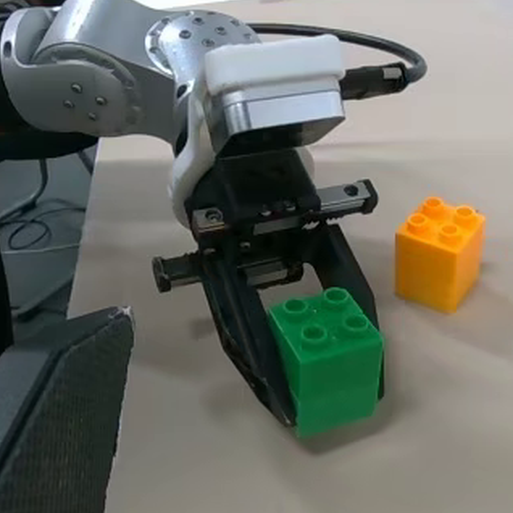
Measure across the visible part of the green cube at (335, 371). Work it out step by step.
Actual size ≈ 4.7 cm
Edges: (317, 295), (348, 424)
Size in pixels = √((348 - 317)² + (424 - 295)²) = 133 px
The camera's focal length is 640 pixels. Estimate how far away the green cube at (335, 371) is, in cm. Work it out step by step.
Distance = focal length · actual size / size in pixels = 640 · 4.7 / 133 = 22.6 cm
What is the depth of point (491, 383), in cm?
25.8
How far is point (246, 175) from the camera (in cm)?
24.6
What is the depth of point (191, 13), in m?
0.30
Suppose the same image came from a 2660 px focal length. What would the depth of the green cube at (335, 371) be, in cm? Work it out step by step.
Distance = focal length · actual size / size in pixels = 2660 · 4.7 / 133 = 94.0 cm
